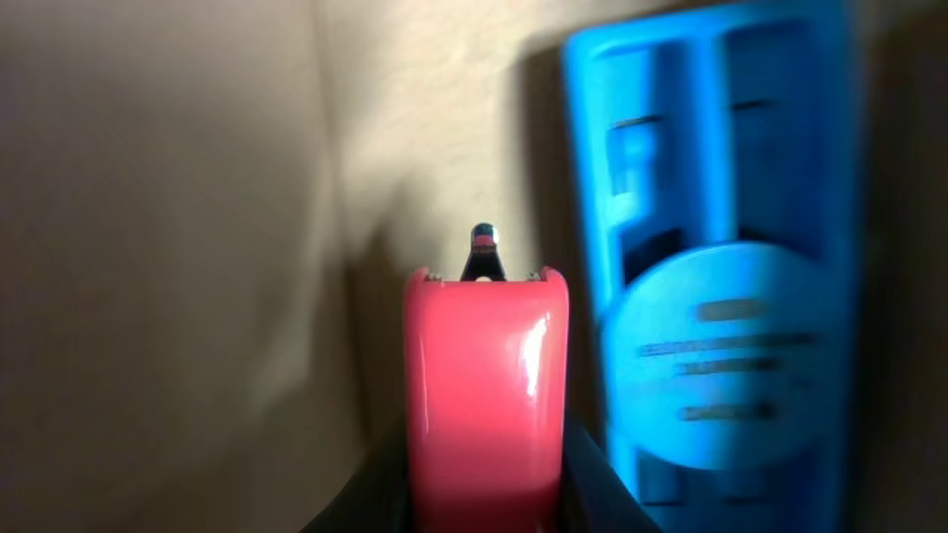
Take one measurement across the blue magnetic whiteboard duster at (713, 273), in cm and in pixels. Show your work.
True span ≈ 5.2 cm
Endpoints: (589, 286), (856, 260)
Span in pixels = √((856 − 589)² + (286 − 260)²) = 268 px
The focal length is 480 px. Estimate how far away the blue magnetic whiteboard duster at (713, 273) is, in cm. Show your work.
Distance from the camera = focal length × true span ÷ span in pixels = 480 × 5.2 ÷ 268 = 9.3 cm
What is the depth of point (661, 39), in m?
0.092
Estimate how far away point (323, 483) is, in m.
0.160
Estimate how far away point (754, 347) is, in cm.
10.0
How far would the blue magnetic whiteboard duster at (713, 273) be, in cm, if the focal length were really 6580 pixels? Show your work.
Distance from the camera = focal length × true span ÷ span in pixels = 6580 × 5.2 ÷ 268 = 127.7 cm
